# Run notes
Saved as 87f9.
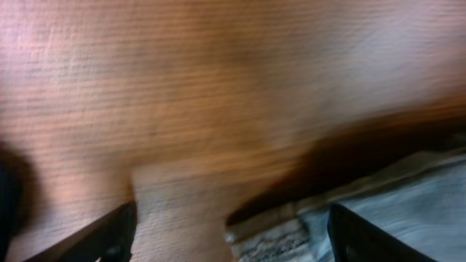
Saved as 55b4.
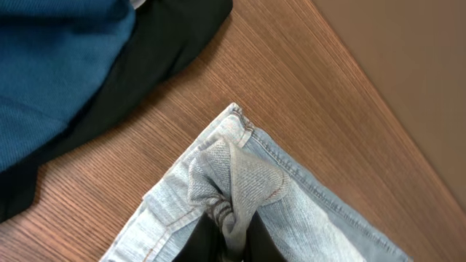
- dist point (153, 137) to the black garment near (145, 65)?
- approximately 0.064 metres
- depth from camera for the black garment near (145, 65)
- approximately 0.189 metres
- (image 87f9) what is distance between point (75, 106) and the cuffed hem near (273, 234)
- approximately 0.099 metres
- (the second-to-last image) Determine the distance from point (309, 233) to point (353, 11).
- approximately 0.102 metres
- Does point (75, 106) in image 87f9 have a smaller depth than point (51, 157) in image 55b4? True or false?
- true
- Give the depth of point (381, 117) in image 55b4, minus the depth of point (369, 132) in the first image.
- 0.227 metres
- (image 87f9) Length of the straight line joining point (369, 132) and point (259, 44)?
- approximately 0.072 metres
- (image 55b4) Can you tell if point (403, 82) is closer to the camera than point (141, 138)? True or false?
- false
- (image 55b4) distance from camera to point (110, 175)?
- approximately 0.199 metres
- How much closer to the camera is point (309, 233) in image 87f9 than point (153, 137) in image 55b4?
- 0.102 metres
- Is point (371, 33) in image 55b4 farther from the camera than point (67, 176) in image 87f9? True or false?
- true
